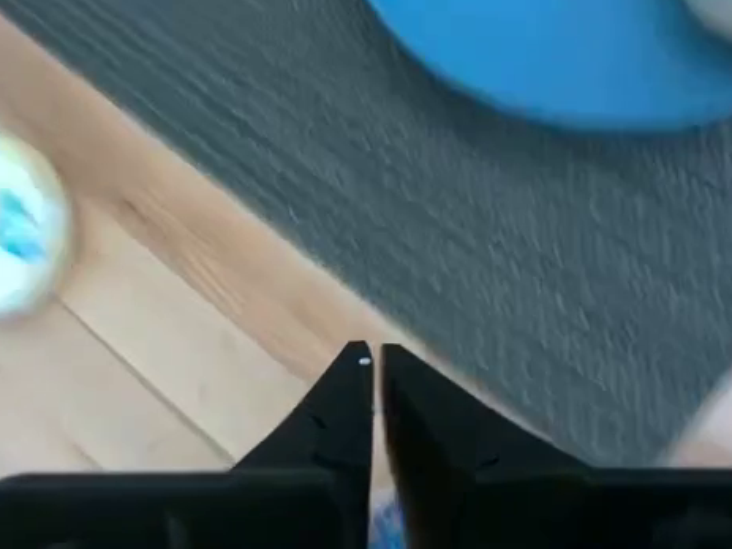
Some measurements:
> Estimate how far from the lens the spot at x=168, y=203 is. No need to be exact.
22cm
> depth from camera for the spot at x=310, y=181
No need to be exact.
22cm
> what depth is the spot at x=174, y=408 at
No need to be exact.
22cm
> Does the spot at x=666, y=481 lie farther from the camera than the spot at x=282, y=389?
no
